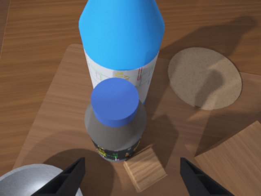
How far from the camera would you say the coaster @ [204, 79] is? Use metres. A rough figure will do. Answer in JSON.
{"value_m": 0.25}
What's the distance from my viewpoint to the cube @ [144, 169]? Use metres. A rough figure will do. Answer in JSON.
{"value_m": 0.17}
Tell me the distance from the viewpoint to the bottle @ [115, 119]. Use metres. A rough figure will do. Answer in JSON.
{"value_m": 0.11}
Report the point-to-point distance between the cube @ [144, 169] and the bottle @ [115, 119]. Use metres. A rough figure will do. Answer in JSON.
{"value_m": 0.08}
